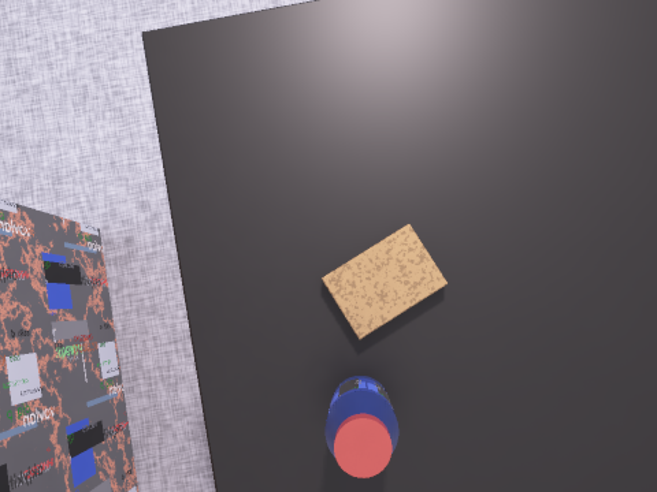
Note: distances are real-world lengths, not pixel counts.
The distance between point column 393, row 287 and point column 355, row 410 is 11.8 cm.
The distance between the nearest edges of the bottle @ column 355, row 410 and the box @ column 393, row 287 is 2.7 cm.
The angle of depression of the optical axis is 83°.
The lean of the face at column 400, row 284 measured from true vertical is 90°.
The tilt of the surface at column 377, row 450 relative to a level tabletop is 0°.
